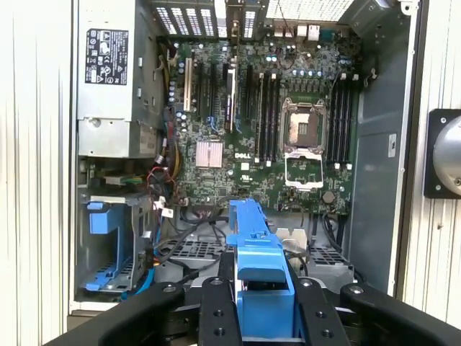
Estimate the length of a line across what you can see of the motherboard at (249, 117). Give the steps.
True size ≈ 31.1 cm
Opposite edges: (175, 114), (355, 123)
Size in pixels = √((355 − 175)² + (123 − 114)²) = 180 px
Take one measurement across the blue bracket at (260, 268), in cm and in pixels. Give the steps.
True size ≈ 2.0 cm
Opposite edges: (237, 272), (286, 265)
Size in pixels = √((286 − 237)² + (272 − 265)²) = 49 px
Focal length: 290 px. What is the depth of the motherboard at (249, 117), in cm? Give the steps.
Depth = focal length × true size ÷ size in pixels = 290 × 31.1 ÷ 180 = 50.1 cm
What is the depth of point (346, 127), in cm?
49.3
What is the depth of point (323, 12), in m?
0.41
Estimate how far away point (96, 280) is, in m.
0.38
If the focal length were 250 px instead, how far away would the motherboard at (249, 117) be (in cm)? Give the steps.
Depth = focal length × true size ÷ size in pixels = 250 × 31.1 ÷ 180 = 43.2 cm
